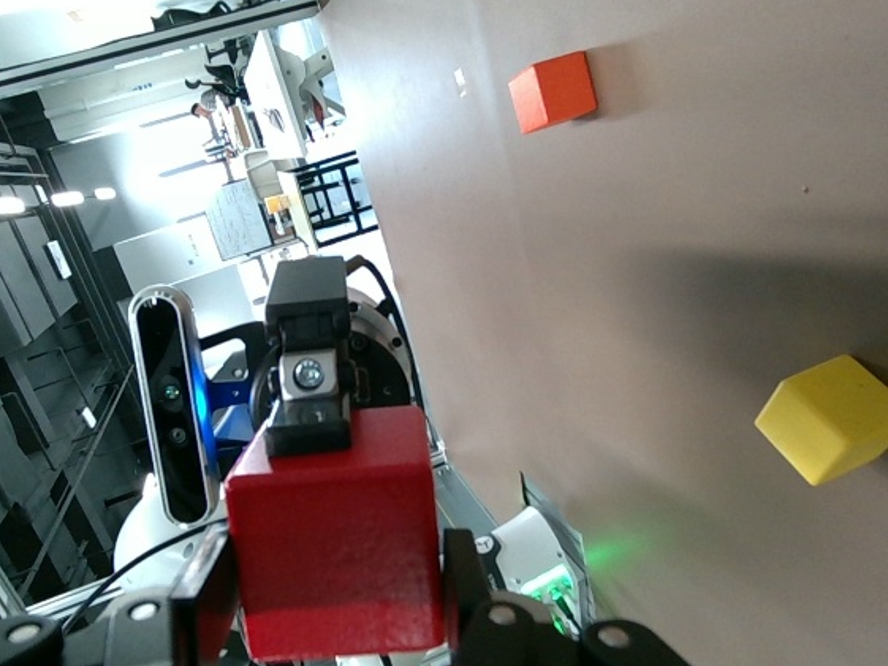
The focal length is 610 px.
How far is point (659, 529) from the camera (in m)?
0.655
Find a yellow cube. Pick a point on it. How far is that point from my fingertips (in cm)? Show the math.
Where the fingertips would meet: pixel (345, 560), depth ~ 16.4 cm
Yellow cube: pixel (825, 418), depth ~ 33.8 cm
Forward = object depth - fingertip depth = 33.8 - 16.4 = 17.4 cm
Right of the fingertips ~ 25.6 cm
Down from the fingertips ~ -1.5 cm
Total distance = sqrt(forward**2 + right**2 + down**2) = sqrt(17.4**2 + 25.6**2 + (-1.5)**2) = 31.0 cm
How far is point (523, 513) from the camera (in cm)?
101.8
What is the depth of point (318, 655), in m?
0.150
